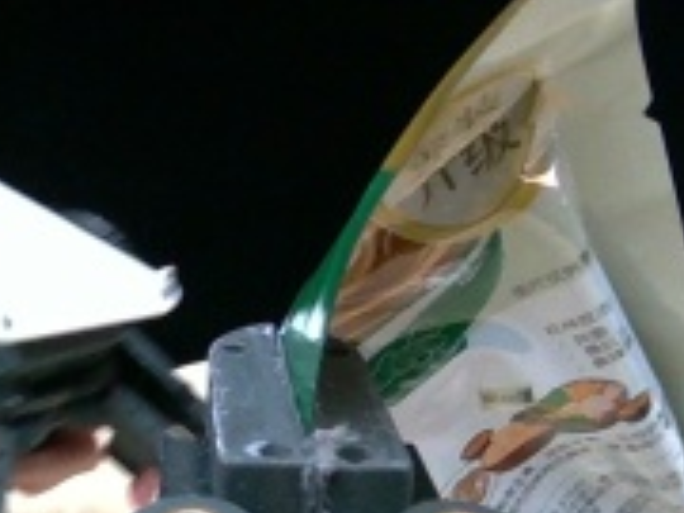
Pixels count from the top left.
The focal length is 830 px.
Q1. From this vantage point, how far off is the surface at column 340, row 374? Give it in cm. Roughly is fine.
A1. 10 cm

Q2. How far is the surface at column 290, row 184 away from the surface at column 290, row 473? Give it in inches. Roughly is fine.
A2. 41 in

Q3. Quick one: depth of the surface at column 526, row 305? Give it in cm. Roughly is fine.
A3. 14 cm

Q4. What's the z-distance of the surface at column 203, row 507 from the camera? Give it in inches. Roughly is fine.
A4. 3 in

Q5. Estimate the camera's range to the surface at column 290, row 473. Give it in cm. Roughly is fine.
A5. 8 cm

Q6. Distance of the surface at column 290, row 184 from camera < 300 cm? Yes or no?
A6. Yes

